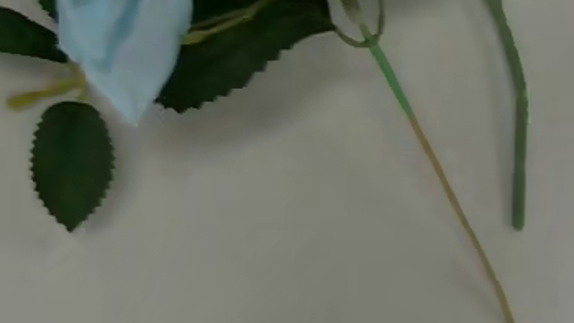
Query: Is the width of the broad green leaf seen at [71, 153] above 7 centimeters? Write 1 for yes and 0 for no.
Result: 0
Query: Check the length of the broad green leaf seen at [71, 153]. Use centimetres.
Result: 4.6 centimeters
